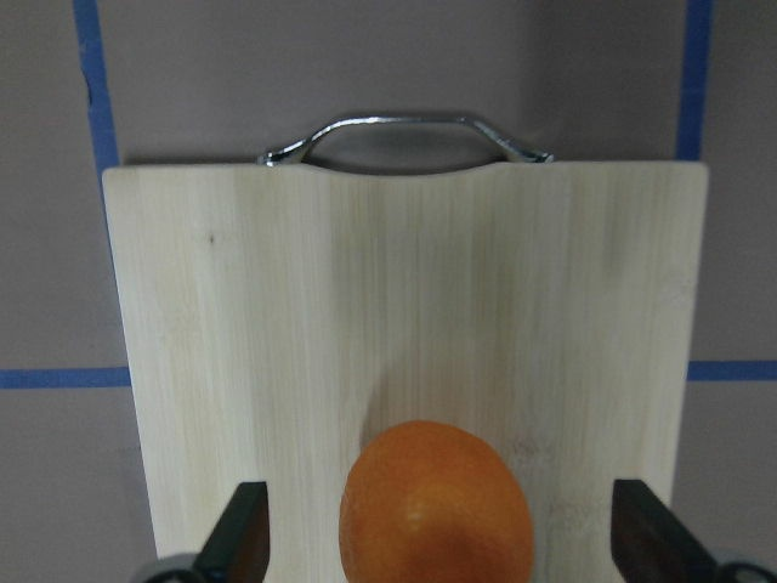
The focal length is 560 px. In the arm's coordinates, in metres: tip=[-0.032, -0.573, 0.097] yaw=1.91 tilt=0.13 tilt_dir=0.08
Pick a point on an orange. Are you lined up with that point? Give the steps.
Orange: at (435, 510)
Spot straight below the gripper: (428, 379)
Error right in the picture ~ 0.001 m
Error up in the picture ~ -0.022 m
Picture right, in the arm's axes = (cos(yaw), sin(yaw)) = (cos(1.91), sin(1.91)) = (-0.333, 0.943)
Picture up, in the arm's axes = (-sin(yaw), cos(yaw)) = (-0.943, -0.333)
Move = error right * picture right + error up * picture up = 0.001 * (-0.333, 0.943) + (-0.022) * (-0.943, -0.333) = (0.020, 0.008) m
Target = tip + move = (-0.032, -0.573) + (0.020, 0.008) = (-0.012, -0.565) m
Distance to move = sqrt(0.020**2 + 0.008**2) = 0.022 m
Lined up (within 0.02 m)? 0.022 >= 0.02, so no
